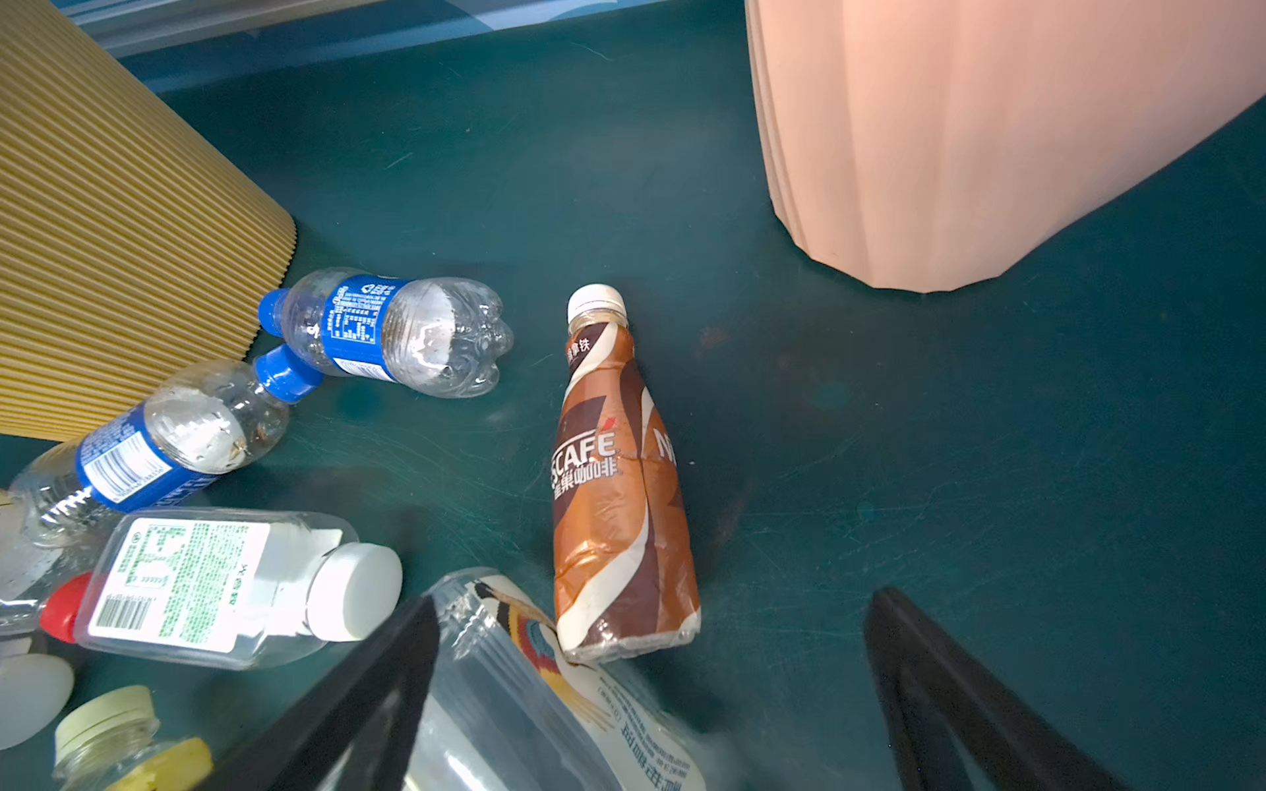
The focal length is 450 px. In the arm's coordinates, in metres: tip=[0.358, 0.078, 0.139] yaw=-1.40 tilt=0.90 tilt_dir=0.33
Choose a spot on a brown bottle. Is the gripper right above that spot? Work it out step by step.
Brown bottle: at (626, 591)
Where the gripper would land: (672, 600)
Gap right in the picture ≈ -0.015 m
Gap up in the picture ≈ 0.003 m
Picture right, in the arm's axes = (cos(yaw), sin(yaw)) = (cos(-1.40), sin(-1.40)) = (0.170, -0.985)
Picture up, in the arm's axes = (-sin(yaw), cos(yaw)) = (0.985, 0.170)
Move = gap right · picture right + gap up · picture up = -0.015 · (0.170, -0.985) + 0.003 · (0.985, 0.170) = (0.000, 0.015) m
Target = tip + move = (0.358, 0.078) + (0.000, 0.015) = (0.358, 0.093) m
Length of the move = √(0.000² + 0.015²) = 0.015 m
Lined up (within 0.02 m)? 0.015 < 0.02, so yes
